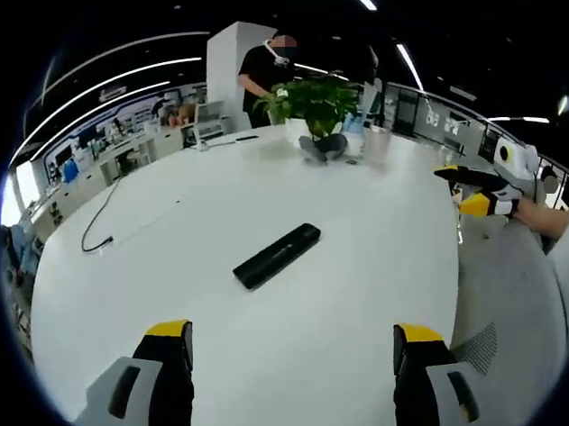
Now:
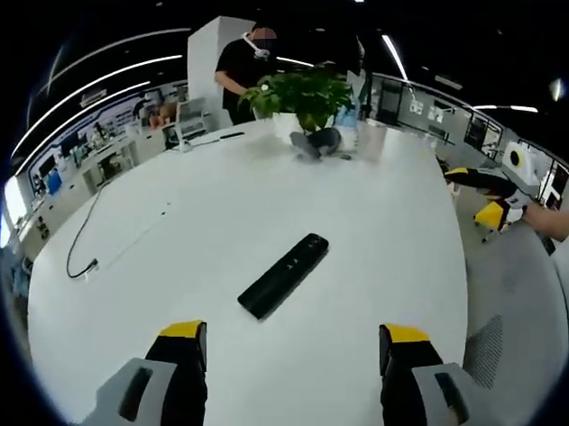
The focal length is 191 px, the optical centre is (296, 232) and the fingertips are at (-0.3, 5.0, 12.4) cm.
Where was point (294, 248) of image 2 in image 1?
[289, 234]
